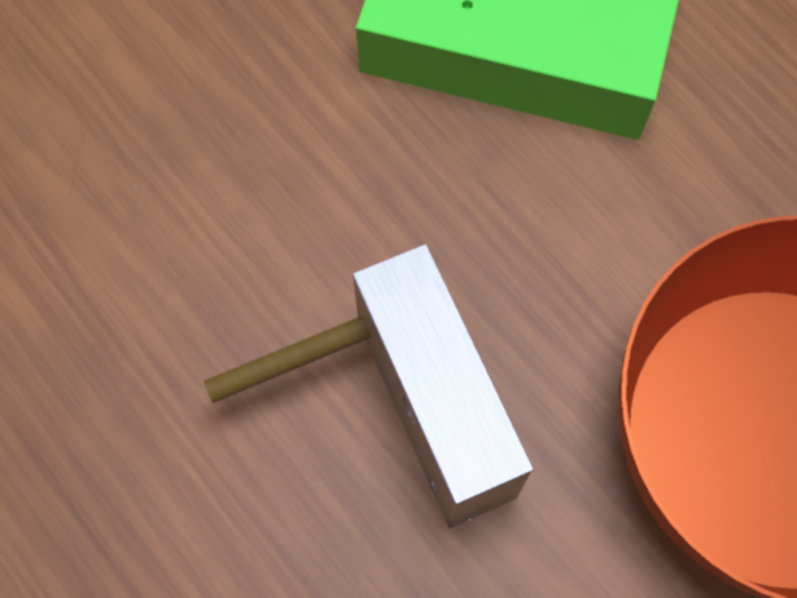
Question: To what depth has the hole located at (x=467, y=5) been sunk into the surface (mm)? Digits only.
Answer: 5

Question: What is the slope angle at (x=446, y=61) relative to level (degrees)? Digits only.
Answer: 90

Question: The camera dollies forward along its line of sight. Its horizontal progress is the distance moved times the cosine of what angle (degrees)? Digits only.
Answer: 71

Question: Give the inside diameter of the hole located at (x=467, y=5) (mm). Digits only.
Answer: 5

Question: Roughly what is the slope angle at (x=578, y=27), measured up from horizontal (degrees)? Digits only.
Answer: 0

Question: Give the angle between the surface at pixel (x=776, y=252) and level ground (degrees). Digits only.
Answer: 78

